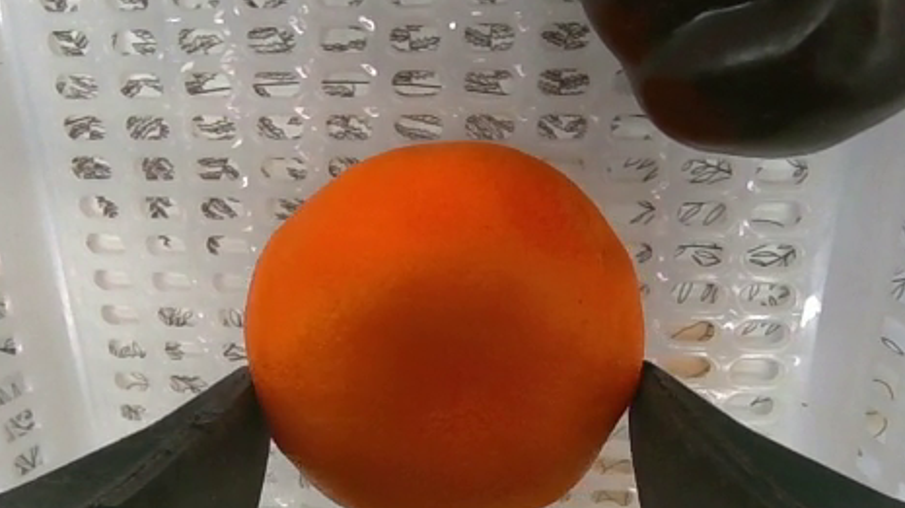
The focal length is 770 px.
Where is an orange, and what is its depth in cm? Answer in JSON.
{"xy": [446, 314], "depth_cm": 12.0}
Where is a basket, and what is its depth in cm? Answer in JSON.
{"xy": [121, 36], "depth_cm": 17.0}
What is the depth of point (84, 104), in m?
0.176
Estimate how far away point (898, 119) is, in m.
0.151
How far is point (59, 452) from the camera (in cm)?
20.1
